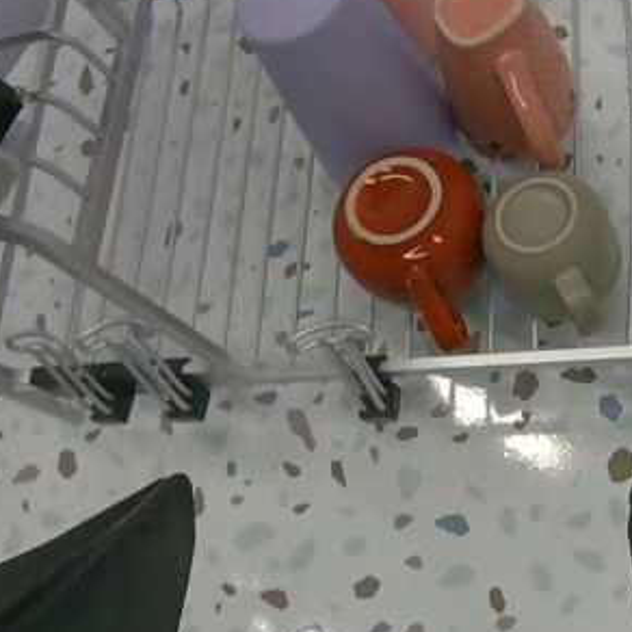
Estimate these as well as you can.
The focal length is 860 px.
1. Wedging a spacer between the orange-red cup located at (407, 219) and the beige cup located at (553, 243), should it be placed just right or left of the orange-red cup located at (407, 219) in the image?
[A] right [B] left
A
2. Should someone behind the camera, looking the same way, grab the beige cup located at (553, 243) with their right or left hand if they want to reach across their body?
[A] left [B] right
A
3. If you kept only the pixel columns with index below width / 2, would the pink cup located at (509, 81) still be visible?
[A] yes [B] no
B
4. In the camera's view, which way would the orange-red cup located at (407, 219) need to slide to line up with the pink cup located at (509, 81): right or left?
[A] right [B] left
A
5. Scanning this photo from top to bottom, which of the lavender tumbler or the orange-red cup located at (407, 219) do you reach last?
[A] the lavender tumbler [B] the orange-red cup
B
